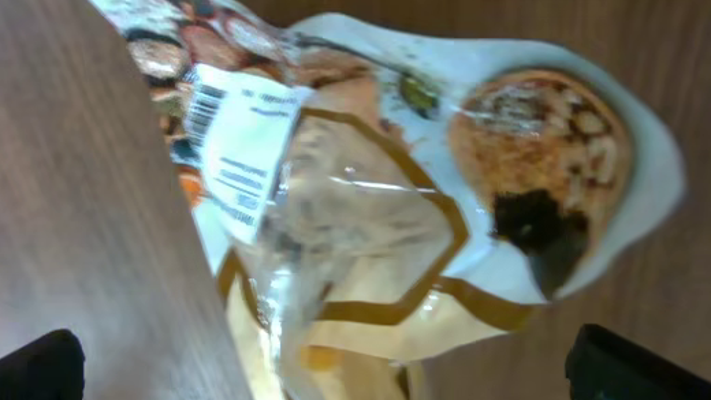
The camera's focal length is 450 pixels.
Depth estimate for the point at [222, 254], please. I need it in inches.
6.5 inches
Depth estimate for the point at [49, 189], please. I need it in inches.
6.0 inches
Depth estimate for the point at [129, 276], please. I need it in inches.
6.7 inches
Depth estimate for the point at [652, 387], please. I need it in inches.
2.8 inches
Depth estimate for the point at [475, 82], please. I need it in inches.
3.0 inches
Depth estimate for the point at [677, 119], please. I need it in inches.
6.8 inches
